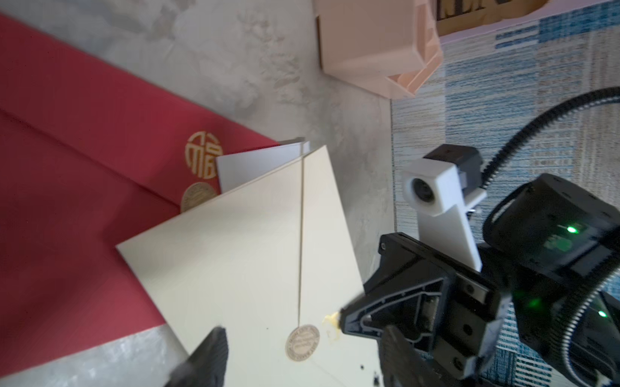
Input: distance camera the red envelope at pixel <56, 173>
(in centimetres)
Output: About 9.0 centimetres
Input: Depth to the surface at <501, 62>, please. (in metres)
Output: About 0.478 metres
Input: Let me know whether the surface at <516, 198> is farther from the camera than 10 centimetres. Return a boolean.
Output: True
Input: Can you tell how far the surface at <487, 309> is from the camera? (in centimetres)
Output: About 17.4 centimetres
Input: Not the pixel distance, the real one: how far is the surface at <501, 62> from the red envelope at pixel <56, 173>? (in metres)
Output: About 0.636 metres
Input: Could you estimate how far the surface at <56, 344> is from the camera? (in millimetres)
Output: About 91 millimetres
